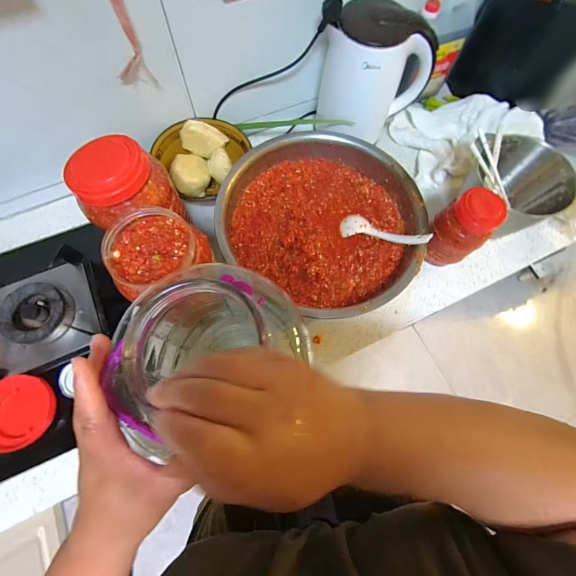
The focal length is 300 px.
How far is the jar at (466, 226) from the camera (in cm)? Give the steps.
Opposite edges: (426, 262), (498, 195)
Physical size ≈ 18.4 cm
Size in the image = √((498 - 426)² + (262 - 195)²) = 98 px
Distance = focal length · physical size / size in the image = 300 · 18.4 / 98 = 56.3 cm
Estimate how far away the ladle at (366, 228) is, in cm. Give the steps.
Opposite edges: (339, 225), (432, 236)
Physical size ≈ 17.2 cm
Size in the image = √((432 - 339)² + (236 - 225)²) = 94 px
Distance = focal length · physical size / size in the image = 300 · 17.2 / 94 = 54.9 cm
